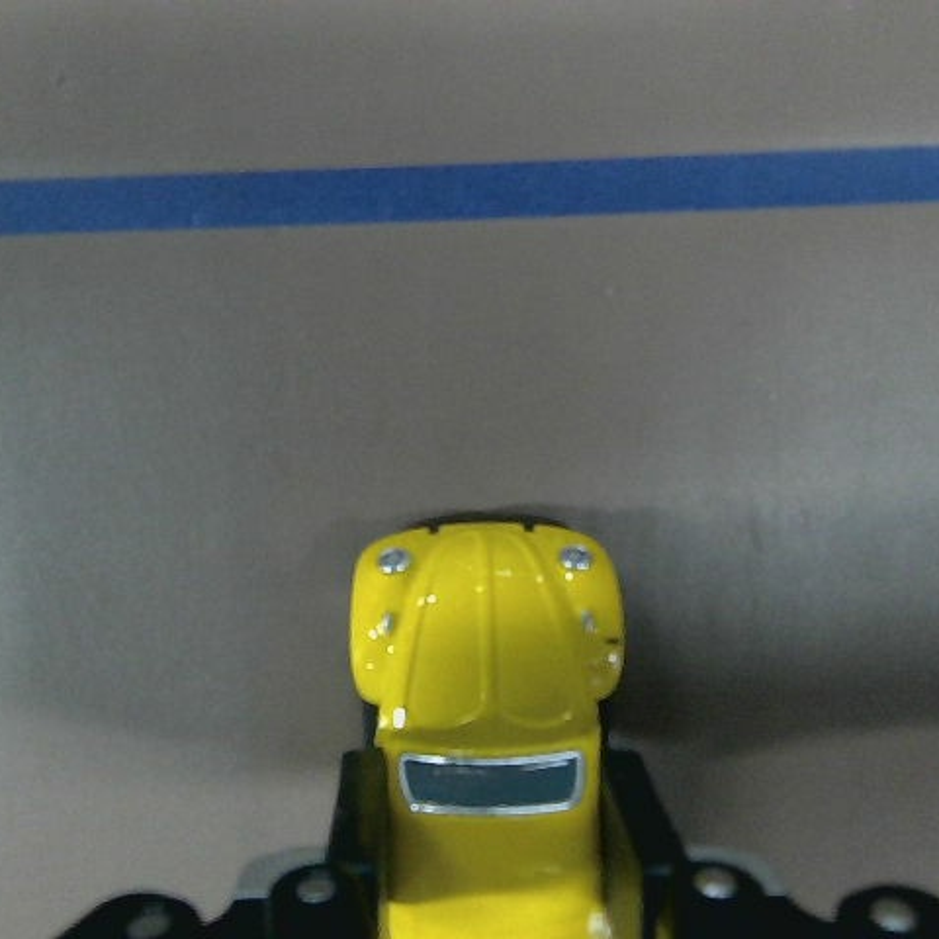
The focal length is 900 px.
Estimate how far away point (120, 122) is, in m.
0.171
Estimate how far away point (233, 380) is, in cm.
17.5
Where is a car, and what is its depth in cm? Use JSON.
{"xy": [488, 621], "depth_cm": 15.0}
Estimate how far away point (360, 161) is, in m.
0.171
